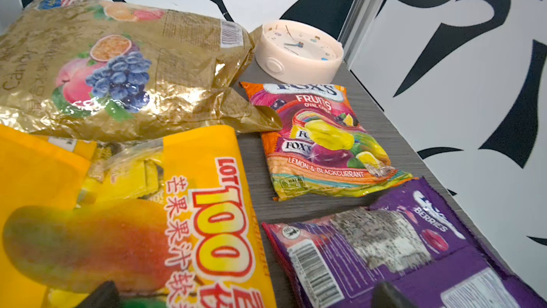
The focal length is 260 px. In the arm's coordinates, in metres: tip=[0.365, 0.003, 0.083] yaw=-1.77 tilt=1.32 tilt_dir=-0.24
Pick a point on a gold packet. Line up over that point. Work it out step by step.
Gold packet: pixel (101, 71)
Going straight down, the gripper lands at: (250, 297)
Error right in the picture ≈ -0.112 m
Error up in the picture ≈ 0.135 m
Picture right, in the arm's axes = (cos(yaw), sin(yaw)) = (cos(-1.77), sin(-1.77)) = (-0.198, -0.980)
Picture up, in the arm's axes = (-sin(yaw), cos(yaw)) = (0.980, -0.198)
Move = error right * picture right + error up * picture up = -0.112 * (-0.198, -0.980) + 0.135 * (0.980, -0.198) = (0.154, 0.083) m
New position = tip + move = (0.365, 0.003) + (0.154, 0.083) = (0.519, 0.086) m
Distance to move = sqrt(0.154^2 + 0.083^2) = 0.175 m
Lined up before the move (within 0.02 m)? 0.175 >= 0.02, so no
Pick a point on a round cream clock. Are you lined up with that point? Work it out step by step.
Round cream clock: pixel (297, 52)
Going straight down, the gripper lands at: (250, 297)
Error right in the picture ≈ 0.065 m
Error up in the picture ≈ 0.308 m
Picture right, in the arm's axes = (cos(yaw), sin(yaw)) = (cos(-1.77), sin(-1.77)) = (-0.198, -0.980)
Picture up, in the arm's axes = (-sin(yaw), cos(yaw)) = (0.980, -0.198)
Move = error right * picture right + error up * picture up = 0.065 * (-0.198, -0.980) + 0.308 * (0.980, -0.198) = (0.289, -0.125) m
New position = tip + move = (0.365, 0.003) + (0.289, -0.125) = (0.654, -0.122) m
Distance to move = sqrt(0.289^2 + (-0.125)^2) = 0.315 m
Lined up (within 0.02 m)? 0.315 >= 0.02, so no
